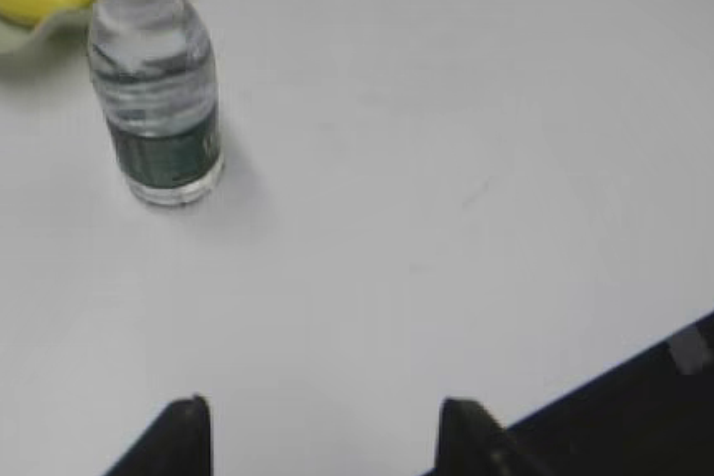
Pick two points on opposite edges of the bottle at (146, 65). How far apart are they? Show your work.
True size ≈ 5.4 cm
Endpoints: (92, 79), (211, 49)
Size in pixels = √((211 − 92)² + (79 − 49)²) = 123 px
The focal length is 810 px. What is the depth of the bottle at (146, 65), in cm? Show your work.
Distance = focal length × true size ÷ size in pixels = 810 × 5.4 ÷ 123 = 35.6 cm
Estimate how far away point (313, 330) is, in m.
0.43
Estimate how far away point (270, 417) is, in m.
0.41
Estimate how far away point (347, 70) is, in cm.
51.0
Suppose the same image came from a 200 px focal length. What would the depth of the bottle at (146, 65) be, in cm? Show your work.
Distance = focal length × true size ÷ size in pixels = 200 × 5.4 ÷ 123 = 8.8 cm
